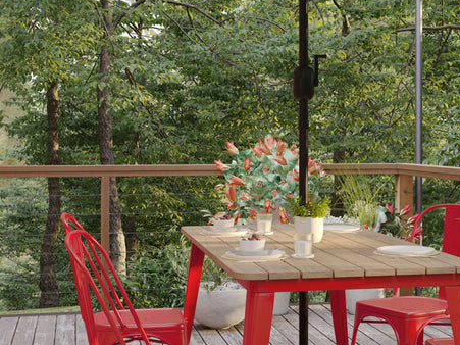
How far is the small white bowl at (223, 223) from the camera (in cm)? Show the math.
Endpoints: (211, 224), (234, 223)
True span ≈ 10.0 cm
Apparent span = sqrt((234 - 211)^2 + (224 - 223)^2) = 23 px
Focal length ≈ 850 px
Distance = focal length * true span / apparent span = 850 * 10.0 / 23 = 369.6 cm
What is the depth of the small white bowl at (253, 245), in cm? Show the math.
Endpoints: (239, 244), (264, 246)
True span ≈ 8.8 cm
Apparent span = sqrt((264 - 239)^2 + (246 - 244)^2) = 25 px
Distance = focal length * true span / apparent span = 850 * 8.8 / 25 = 299.2 cm
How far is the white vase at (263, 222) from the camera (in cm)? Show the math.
Endpoints: (264, 213), (264, 234)
True span ≈ 9.4 cm
Apparent span = 234 - 213 = 21 px
Distance = focal length * true span / apparent span = 850 * 9.4 / 21 = 380.5 cm
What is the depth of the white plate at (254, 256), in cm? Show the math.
Endpoints: (225, 255), (284, 255)
True span ≈ 20.1 cm
Apparent span = 284 - 225 = 59 px
Distance = focal length * true span / apparent span = 850 * 20.1 / 59 = 289.6 cm
